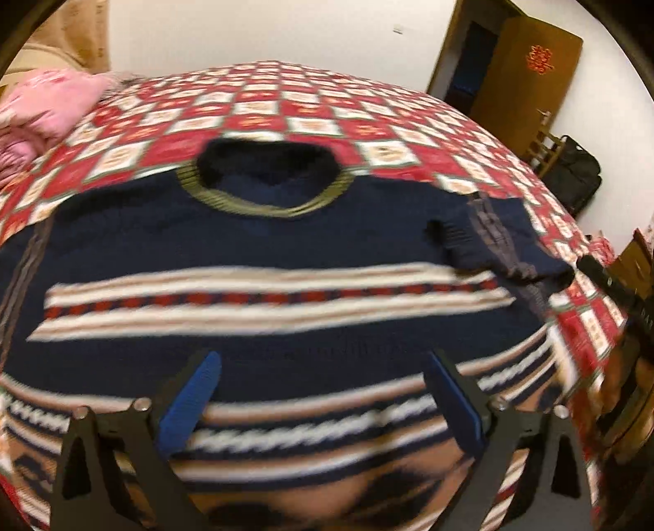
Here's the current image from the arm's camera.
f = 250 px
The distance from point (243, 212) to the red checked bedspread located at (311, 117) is 27.4 centimetres.
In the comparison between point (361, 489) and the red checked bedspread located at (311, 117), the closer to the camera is point (361, 489).
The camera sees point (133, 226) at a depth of 15.6 centimetres.
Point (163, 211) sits 17.1 centimetres from the camera.
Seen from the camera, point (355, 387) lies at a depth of 12.2 centimetres.
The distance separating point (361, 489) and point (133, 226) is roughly 23.1 centimetres.
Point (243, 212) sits 18.8 centimetres from the camera.
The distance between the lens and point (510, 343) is 15.2 centimetres.
